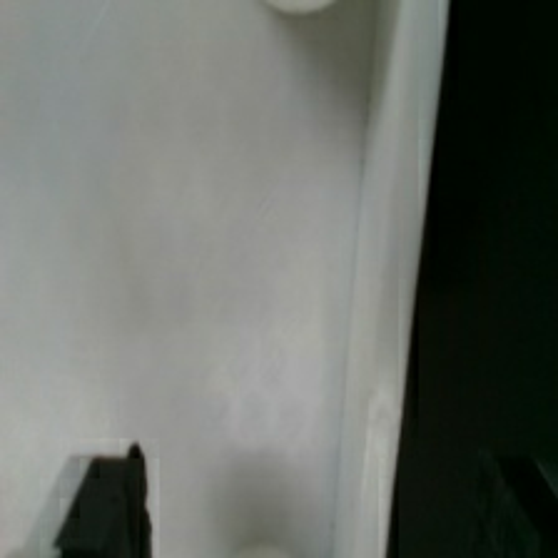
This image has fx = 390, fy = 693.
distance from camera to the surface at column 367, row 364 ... 4.0 inches
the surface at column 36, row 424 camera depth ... 4.5 inches
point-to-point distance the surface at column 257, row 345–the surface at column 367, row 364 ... 1.2 inches
